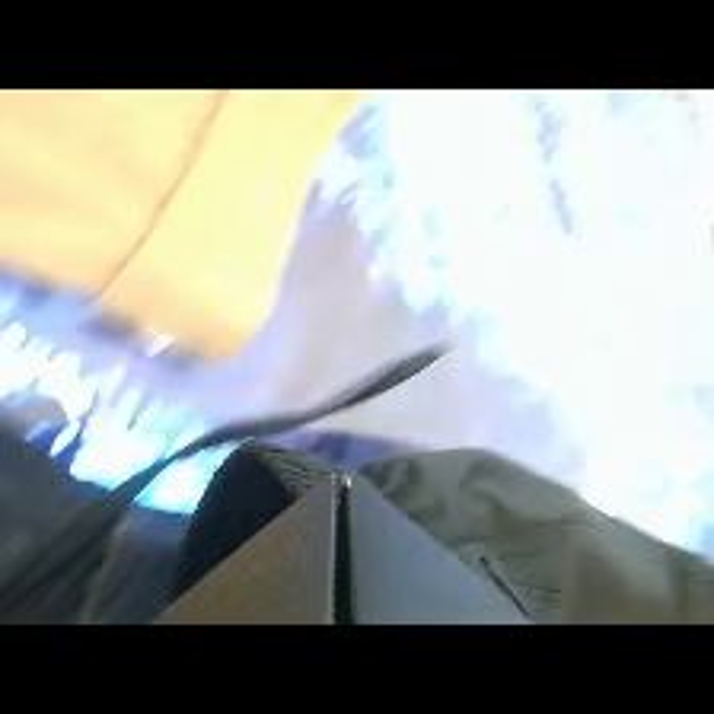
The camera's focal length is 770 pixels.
sensor-to-point <180, 183> distance (m)	0.259
Euclidean distance point <141, 406> to point <74, 329> (m)	0.034
point <285, 231> camera distance (m)	0.282
closer to viewer point <473, 329> vs point <231, 435>	point <231, 435>
how much farther point <502, 196> is than point <141, 406> (m)	0.076
measured depth of point <74, 329> (m)	0.256
